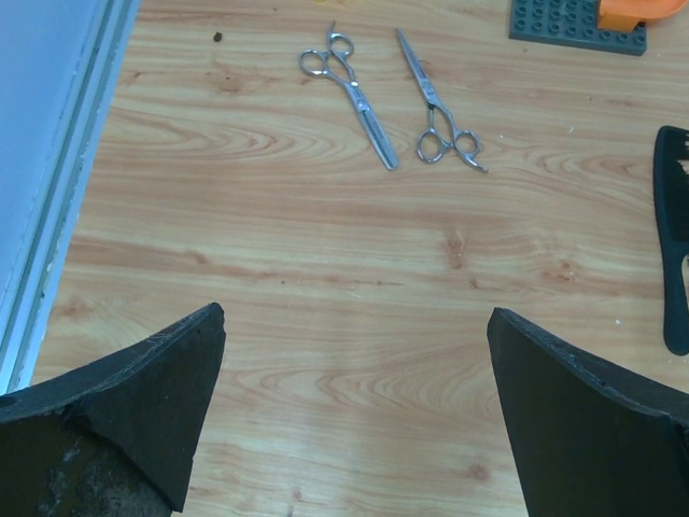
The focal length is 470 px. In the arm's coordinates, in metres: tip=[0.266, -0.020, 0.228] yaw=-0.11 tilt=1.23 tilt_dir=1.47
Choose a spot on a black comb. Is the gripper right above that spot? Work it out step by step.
Black comb: at (686, 218)
Spot straight below the gripper: (361, 379)
Offset right in the picture ~ 0.274 m
Offset up in the picture ~ 0.133 m
Picture right, in the arm's axes = (cos(yaw), sin(yaw)) = (cos(-0.11), sin(-0.11)) = (0.994, -0.110)
Picture up, in the arm's axes = (-sin(yaw), cos(yaw)) = (0.110, 0.994)
Move = offset right * picture right + offset up * picture up = 0.274 * (0.994, -0.110) + 0.133 * (0.110, 0.994) = (0.287, 0.102) m
Goal = tip + move = (0.266, -0.020) + (0.287, 0.102) = (0.553, 0.082) m
Distance to move = sqrt(0.287**2 + 0.102**2) = 0.305 m
Lined up (within 0.02 m)? 0.305 >= 0.02, so no
